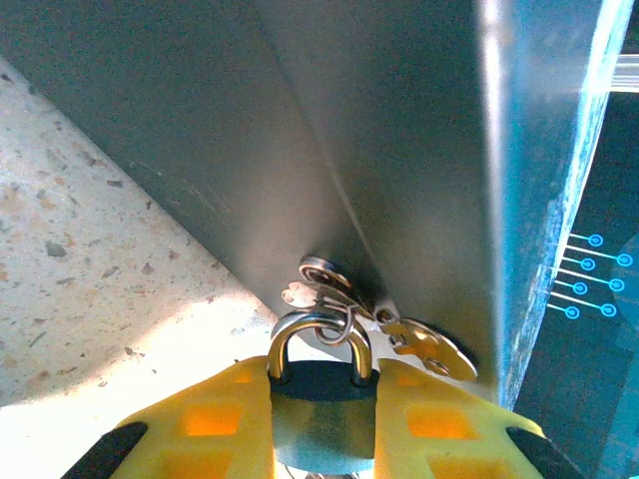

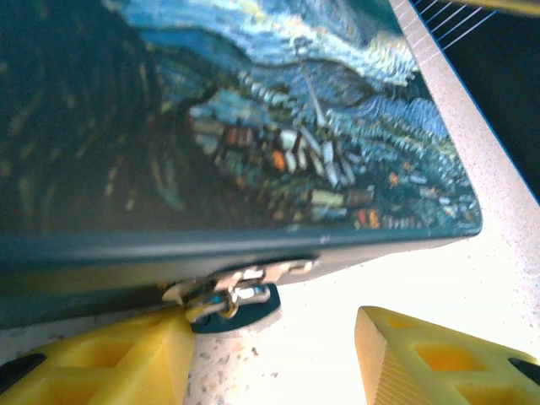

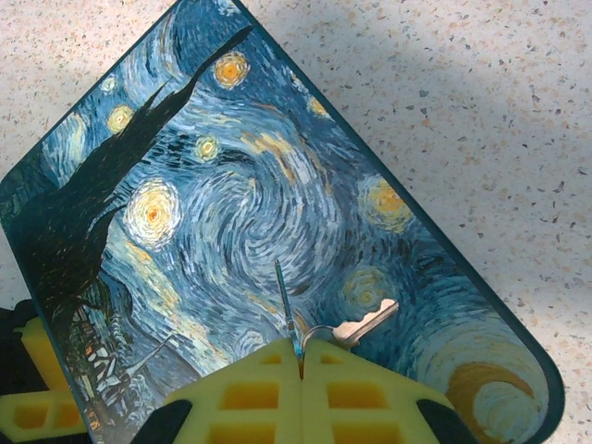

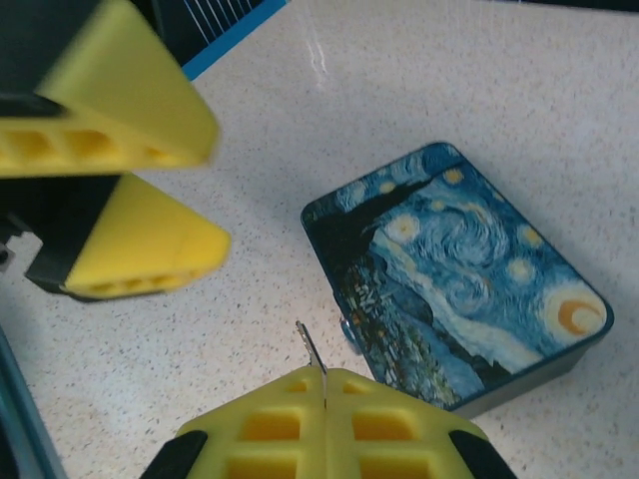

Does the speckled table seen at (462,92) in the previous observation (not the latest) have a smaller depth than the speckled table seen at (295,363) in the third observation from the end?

Nope.

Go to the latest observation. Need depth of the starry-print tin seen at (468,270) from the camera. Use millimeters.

Approx. 236 millimetres.

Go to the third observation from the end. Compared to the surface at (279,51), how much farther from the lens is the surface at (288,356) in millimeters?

Approx. 61 millimetres.

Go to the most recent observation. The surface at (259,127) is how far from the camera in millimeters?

Approx. 504 millimetres.

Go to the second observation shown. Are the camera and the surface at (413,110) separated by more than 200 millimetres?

Nope.

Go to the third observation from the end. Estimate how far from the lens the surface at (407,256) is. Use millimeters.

Approx. 211 millimetres.

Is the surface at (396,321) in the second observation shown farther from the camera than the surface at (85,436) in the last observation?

Nope.

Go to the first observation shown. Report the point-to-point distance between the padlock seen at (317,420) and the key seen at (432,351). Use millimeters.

Approx. 32 millimetres.

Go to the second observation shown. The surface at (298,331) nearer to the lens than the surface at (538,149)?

Yep.

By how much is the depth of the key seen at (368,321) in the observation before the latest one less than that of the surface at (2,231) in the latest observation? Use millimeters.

59 millimetres.

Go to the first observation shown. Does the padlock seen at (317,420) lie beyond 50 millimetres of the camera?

Yep.

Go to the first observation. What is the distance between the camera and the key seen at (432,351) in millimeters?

Approx. 83 millimetres.

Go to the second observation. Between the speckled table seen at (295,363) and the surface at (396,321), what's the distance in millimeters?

Approx. 63 millimetres.

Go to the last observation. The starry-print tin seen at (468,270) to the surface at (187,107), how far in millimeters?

Approx. 191 millimetres.

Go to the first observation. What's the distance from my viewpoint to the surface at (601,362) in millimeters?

Approx. 522 millimetres.

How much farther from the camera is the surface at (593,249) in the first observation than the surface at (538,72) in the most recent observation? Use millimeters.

142 millimetres.

